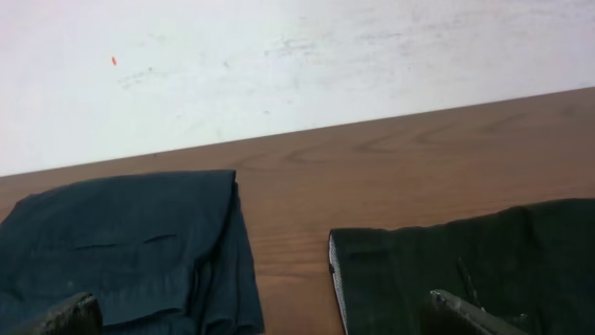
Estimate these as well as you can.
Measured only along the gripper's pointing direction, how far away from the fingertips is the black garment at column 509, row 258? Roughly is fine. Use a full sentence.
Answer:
Along the gripper's pointing direction, the black garment at column 509, row 258 lies ahead of the fingertips by 16 cm.
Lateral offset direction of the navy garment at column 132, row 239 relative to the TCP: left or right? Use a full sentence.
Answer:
In the photo, the navy garment at column 132, row 239 is found to the left of the gripper.
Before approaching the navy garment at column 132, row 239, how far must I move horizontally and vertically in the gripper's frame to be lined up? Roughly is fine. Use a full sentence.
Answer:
The in-plane displacement from the gripper axis to the navy garment at column 132, row 239 amounts to 12 cm left and 11 cm down.
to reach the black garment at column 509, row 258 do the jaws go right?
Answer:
Yes.
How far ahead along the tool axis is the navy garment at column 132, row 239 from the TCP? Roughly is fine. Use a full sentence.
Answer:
The forward offset of the navy garment at column 132, row 239 from the gripper's fingertips along the approach axis is 19 cm.
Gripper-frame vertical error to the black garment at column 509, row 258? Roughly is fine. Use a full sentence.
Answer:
In the gripper's own frame, the vertical correction needed to align with the black garment at column 509, row 258 is 11 cm down.
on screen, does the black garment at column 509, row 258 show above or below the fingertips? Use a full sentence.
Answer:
The black garment at column 509, row 258 appears above the fingertips in the image.
